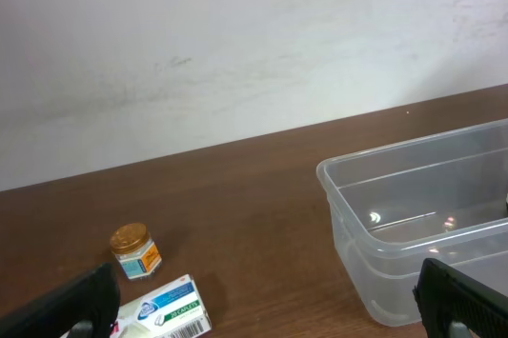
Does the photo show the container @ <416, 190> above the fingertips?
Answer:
yes
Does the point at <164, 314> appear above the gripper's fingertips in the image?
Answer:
no
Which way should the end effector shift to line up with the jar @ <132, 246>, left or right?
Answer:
left
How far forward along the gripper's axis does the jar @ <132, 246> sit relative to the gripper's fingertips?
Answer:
~175 mm
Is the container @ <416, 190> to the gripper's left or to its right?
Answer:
right
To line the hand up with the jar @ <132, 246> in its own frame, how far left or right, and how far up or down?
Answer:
left 140 mm, then down 138 mm
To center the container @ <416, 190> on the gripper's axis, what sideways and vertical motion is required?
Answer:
right 158 mm, then down 98 mm
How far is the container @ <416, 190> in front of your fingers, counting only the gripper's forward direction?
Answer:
~219 mm
